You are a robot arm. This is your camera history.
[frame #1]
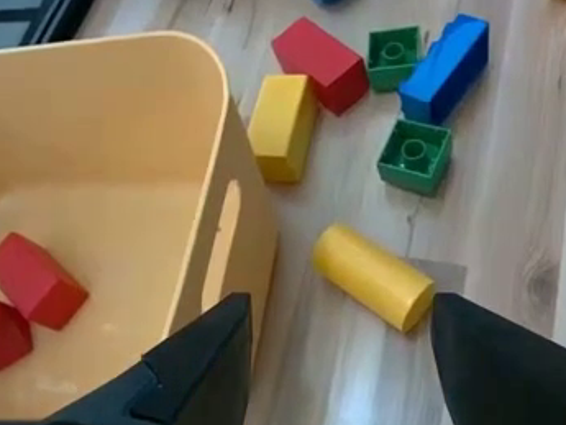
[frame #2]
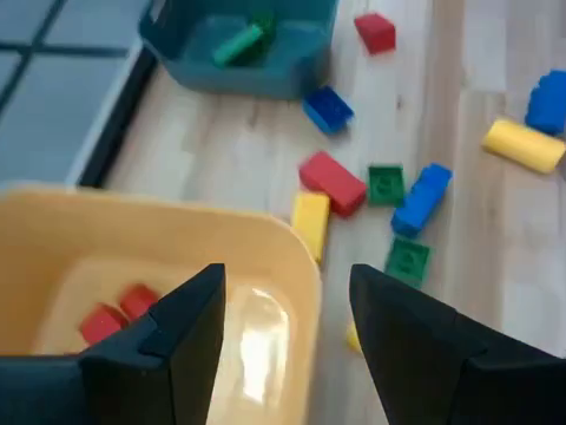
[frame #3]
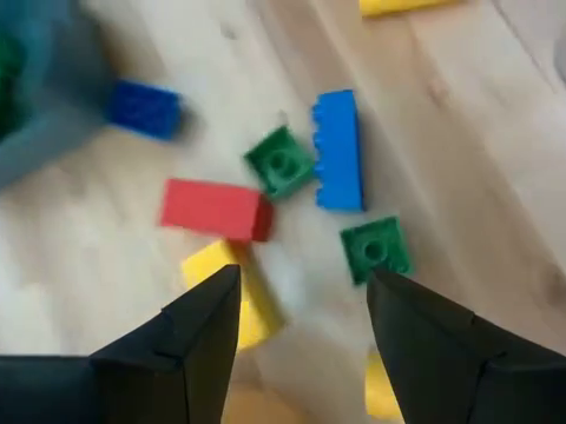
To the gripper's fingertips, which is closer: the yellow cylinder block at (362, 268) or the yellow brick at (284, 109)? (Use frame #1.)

the yellow cylinder block

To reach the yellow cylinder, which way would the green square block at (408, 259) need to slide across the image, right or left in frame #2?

right

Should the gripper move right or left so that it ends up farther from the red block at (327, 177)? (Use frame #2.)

left

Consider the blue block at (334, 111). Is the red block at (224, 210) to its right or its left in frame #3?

left

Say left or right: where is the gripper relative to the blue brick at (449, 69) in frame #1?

left

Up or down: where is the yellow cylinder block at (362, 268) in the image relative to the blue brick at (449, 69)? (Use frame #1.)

down

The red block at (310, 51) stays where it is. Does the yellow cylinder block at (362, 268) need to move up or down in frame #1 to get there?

up

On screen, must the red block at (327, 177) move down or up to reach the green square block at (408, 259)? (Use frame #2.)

down

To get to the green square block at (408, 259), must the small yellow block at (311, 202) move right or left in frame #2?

right

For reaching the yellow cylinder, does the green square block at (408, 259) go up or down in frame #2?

up

